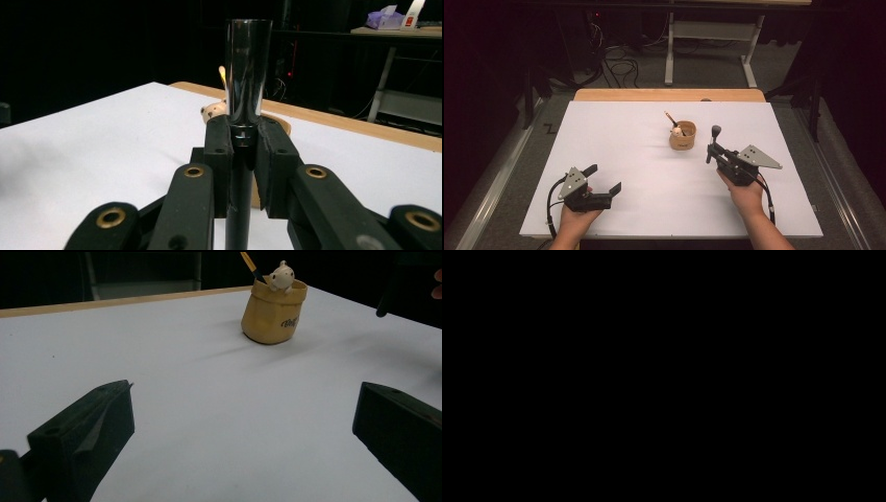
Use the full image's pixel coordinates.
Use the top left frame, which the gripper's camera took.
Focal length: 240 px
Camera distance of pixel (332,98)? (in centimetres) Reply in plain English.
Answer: From the viewpoint of this photo, pixel (332,98) is 163.2 cm away.
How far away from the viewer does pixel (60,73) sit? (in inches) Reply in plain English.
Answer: Relative to the camera, pixel (60,73) sits at a depth of 41.0 in.
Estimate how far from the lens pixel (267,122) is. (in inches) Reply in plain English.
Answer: From the viewpoint of this photo, pixel (267,122) is 3.8 in away.
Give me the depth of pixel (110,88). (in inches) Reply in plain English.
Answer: In camera coordinates, pixel (110,88) has a depth of 49.3 in.
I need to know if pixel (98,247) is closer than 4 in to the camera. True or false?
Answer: true
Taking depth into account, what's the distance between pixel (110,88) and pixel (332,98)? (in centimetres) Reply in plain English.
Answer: The distance of pixel (110,88) from pixel (332,98) is about 140.9 cm.
